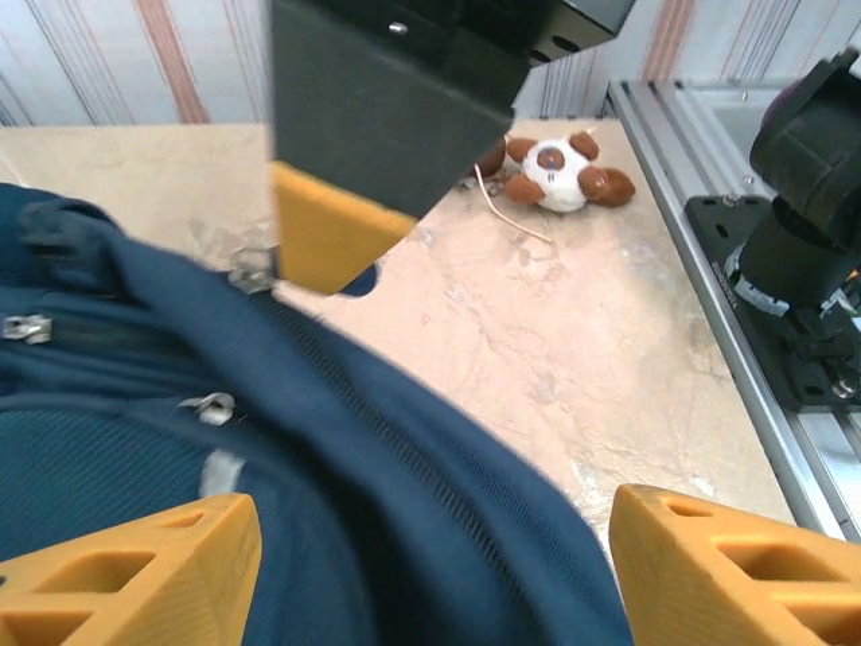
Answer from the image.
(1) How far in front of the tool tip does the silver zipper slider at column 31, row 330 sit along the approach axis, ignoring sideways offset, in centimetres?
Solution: 8.8 cm
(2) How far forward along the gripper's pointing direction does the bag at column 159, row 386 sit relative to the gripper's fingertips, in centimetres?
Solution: 7.5 cm
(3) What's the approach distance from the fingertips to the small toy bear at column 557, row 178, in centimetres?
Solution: 35.1 cm
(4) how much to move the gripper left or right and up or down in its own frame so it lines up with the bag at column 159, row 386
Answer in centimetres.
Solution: left 8.9 cm; down 2.4 cm
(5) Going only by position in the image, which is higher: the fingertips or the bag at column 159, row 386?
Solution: the bag at column 159, row 386
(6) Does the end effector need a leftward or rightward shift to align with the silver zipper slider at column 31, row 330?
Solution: left
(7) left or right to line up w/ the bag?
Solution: left
